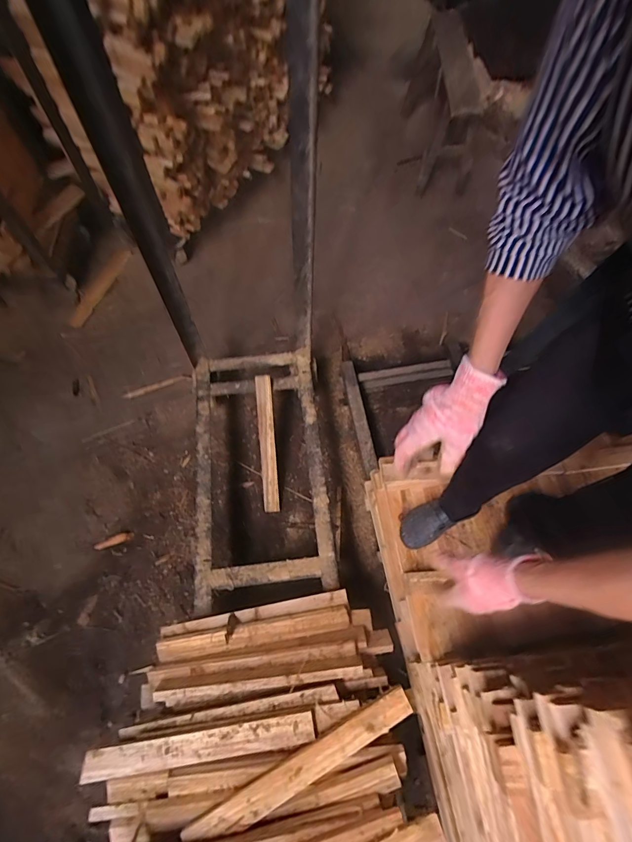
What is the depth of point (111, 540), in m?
1.310
